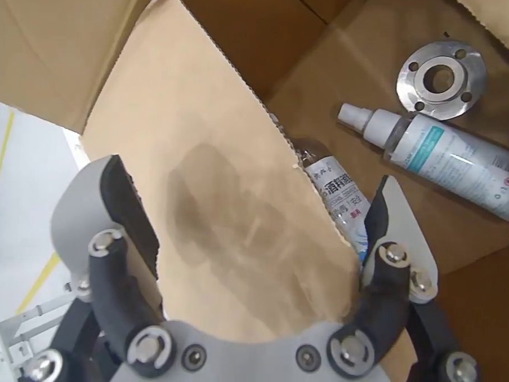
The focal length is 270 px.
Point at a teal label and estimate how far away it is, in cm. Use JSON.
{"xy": [436, 131], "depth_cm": 18.7}
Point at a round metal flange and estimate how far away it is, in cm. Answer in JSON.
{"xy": [415, 92], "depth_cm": 20.0}
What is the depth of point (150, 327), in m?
0.06
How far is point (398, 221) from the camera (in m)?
0.10
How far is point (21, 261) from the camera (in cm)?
276.3
